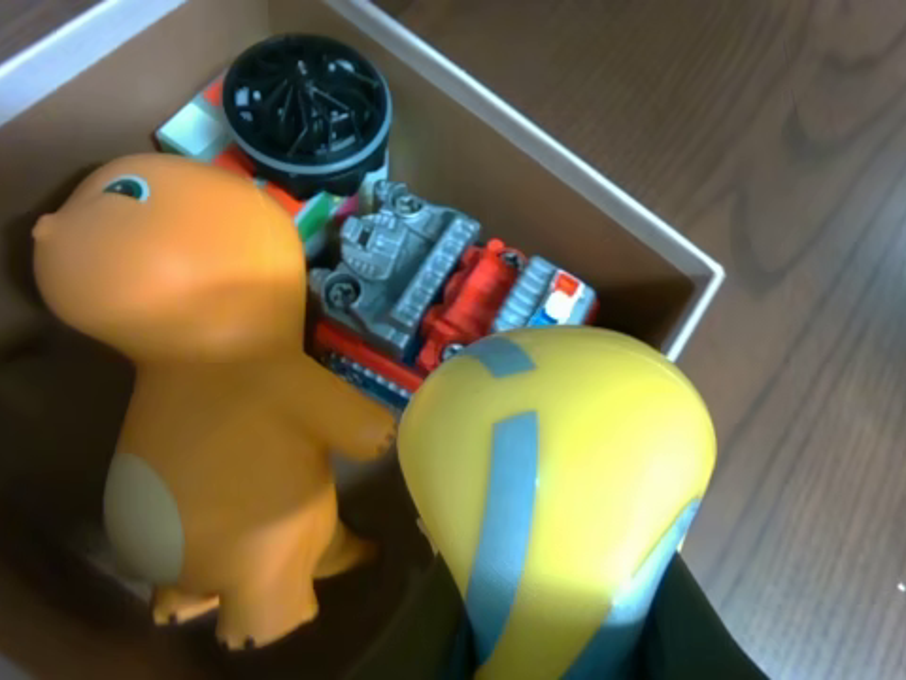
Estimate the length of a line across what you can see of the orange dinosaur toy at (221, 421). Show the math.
Real span ≈ 13.3 cm
Edges: (94, 173), (316, 605)
Apparent span = √((316 - 94)² + (605 - 173)²) = 486 px
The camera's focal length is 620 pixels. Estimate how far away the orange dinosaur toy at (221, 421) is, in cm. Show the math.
Distance from the camera = focal length · real span / apparent span = 620 · 13.3 / 486 = 17.0 cm
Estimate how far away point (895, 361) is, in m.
0.33
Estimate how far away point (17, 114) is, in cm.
16.7
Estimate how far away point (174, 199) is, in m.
0.16
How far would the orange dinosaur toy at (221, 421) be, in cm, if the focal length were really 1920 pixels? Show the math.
Distance from the camera = focal length · real span / apparent span = 1920 · 13.3 / 486 = 52.5 cm
